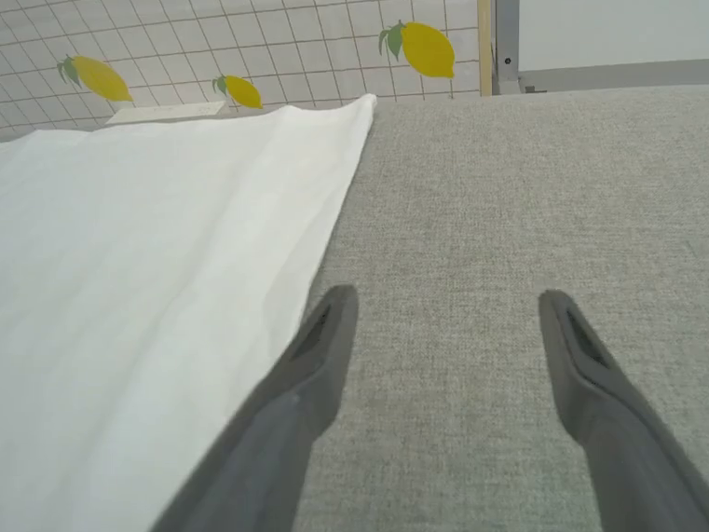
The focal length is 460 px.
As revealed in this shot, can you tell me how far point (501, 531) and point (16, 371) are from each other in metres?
0.17

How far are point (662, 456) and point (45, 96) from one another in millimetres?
1148

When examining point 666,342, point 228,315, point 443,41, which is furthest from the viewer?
point 443,41

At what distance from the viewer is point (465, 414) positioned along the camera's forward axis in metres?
0.12

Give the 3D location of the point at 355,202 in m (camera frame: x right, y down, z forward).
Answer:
(0.001, -0.028, 0.207)

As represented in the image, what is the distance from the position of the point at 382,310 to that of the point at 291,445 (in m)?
0.09

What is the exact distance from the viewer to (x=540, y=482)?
0.11 metres

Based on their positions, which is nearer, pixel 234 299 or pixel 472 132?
pixel 234 299

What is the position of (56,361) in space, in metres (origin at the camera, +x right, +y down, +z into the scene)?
(-0.101, 0.033, 0.174)

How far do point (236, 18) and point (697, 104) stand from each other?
72.1cm

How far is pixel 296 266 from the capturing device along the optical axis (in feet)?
0.59

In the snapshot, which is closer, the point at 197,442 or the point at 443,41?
the point at 197,442

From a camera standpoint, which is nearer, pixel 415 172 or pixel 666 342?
pixel 666 342

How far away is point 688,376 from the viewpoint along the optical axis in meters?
0.12

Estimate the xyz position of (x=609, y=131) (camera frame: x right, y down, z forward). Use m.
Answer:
(0.130, -0.069, 0.216)

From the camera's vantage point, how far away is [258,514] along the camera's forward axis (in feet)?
0.21

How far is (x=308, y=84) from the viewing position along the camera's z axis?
0.81 meters

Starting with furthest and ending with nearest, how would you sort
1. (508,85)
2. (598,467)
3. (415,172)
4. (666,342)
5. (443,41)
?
(508,85)
(443,41)
(415,172)
(666,342)
(598,467)

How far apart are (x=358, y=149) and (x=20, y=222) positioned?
0.17 m

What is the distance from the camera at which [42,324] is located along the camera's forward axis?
0.621 ft

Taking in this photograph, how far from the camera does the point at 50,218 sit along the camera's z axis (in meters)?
0.25

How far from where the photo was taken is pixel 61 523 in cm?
13.2

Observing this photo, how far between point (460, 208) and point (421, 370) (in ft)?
0.26
